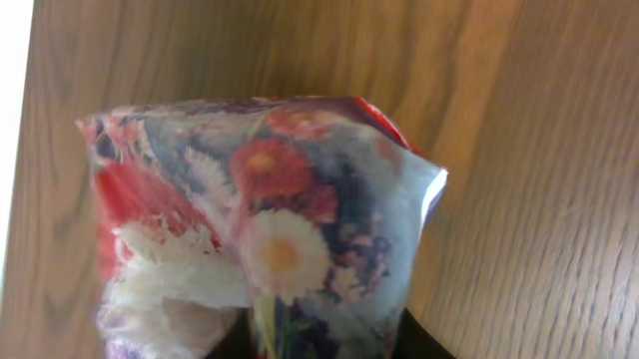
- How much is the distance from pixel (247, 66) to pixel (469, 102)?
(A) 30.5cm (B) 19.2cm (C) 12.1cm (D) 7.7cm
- C
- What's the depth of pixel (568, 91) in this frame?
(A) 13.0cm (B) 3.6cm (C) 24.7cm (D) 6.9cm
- A
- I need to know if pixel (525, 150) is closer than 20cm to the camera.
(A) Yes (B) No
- A
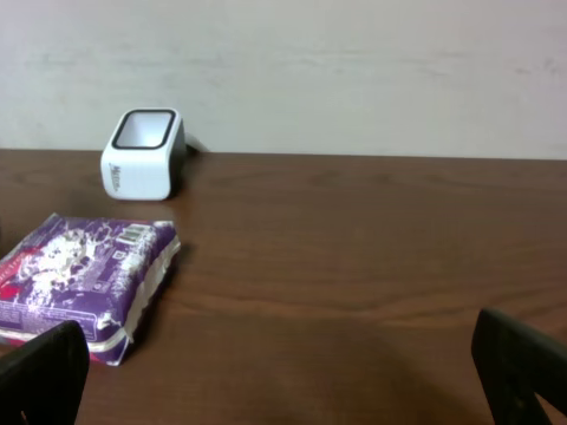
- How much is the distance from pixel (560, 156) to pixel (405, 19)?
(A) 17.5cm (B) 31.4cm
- B
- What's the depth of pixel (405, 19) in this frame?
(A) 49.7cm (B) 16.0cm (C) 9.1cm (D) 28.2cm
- A
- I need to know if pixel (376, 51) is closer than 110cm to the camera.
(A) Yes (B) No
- A
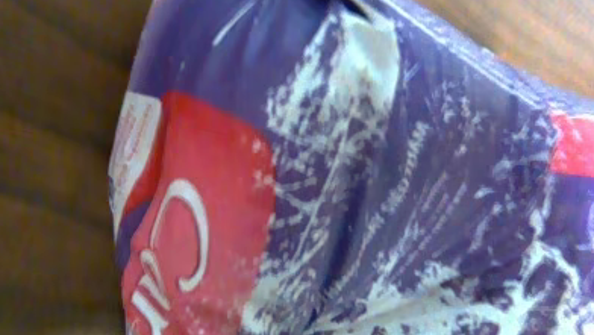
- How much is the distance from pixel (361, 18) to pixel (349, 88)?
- 1.2cm
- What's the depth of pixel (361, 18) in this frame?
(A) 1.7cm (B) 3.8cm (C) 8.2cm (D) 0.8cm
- C
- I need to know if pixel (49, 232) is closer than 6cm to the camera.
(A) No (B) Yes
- A
